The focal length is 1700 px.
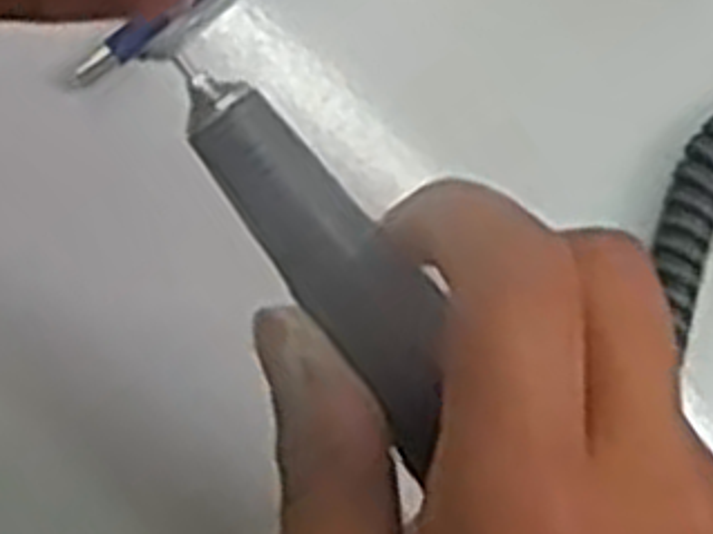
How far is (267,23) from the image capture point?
0.423m

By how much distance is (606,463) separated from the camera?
0.872 ft

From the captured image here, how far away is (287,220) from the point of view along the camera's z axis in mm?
302

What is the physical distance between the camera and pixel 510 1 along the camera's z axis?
1.407 ft

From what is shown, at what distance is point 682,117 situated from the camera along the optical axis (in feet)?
1.354

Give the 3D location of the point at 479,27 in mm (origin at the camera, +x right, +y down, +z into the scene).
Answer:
(31, -60, 426)

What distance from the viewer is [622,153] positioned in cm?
41.0

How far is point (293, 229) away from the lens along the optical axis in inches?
11.90

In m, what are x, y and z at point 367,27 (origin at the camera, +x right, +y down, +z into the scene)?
(0.003, -0.060, 0.425)

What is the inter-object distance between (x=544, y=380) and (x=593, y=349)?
10 millimetres

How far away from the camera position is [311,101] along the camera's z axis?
1.356ft

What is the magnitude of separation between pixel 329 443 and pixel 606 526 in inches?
2.22

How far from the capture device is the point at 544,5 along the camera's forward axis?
1.406 feet

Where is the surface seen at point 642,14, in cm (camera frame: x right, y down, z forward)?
(7.2, -6.3, 42.6)
